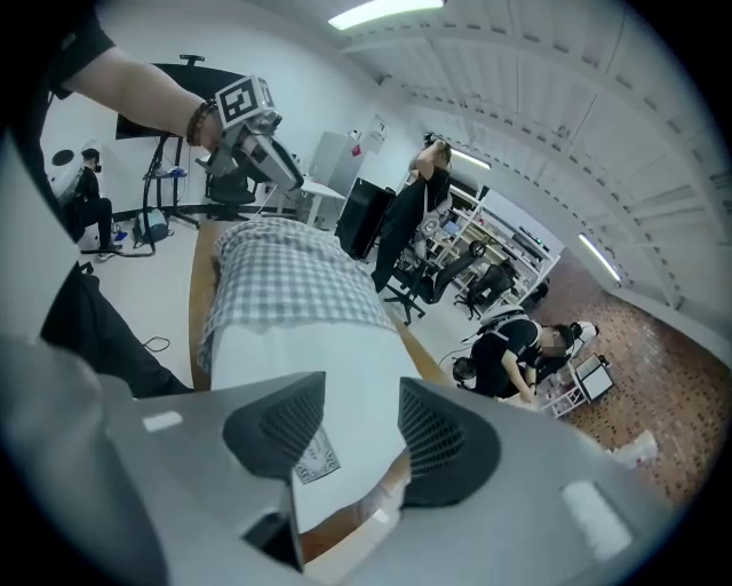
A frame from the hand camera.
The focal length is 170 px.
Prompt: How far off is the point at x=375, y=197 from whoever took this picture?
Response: 1.78 meters.

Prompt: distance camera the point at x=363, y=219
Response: 1.91 meters.

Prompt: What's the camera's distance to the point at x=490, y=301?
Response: 2.45 meters.

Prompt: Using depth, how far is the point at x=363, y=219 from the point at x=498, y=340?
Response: 1.78 meters.

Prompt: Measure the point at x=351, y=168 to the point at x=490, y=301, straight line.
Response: 2.86 meters.

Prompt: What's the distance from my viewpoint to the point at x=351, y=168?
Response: 2.12 meters.

